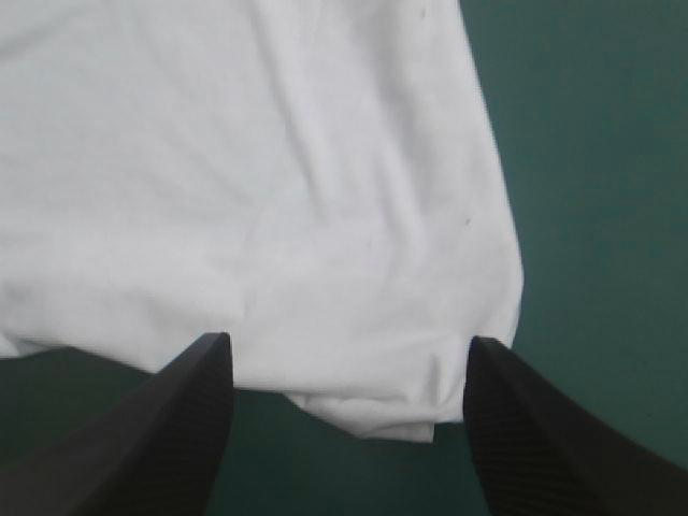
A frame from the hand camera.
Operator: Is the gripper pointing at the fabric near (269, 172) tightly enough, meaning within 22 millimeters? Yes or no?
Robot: No.
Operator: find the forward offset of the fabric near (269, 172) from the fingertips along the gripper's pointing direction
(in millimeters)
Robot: About 189 millimeters.
